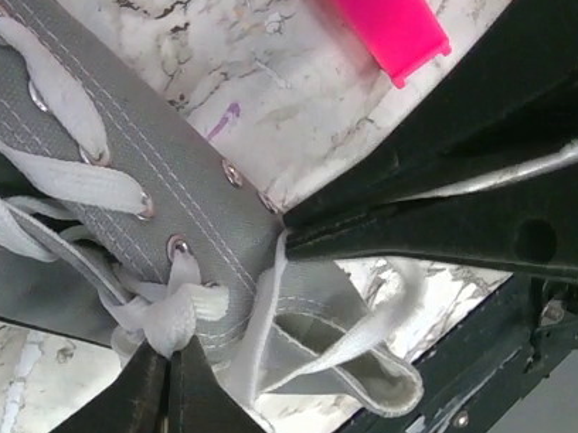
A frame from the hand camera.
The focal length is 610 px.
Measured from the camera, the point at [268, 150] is 236 mm away.
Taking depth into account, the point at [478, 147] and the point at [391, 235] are 27 mm apart.
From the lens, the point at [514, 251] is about 115 mm away.
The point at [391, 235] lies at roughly 139 mm from the camera.
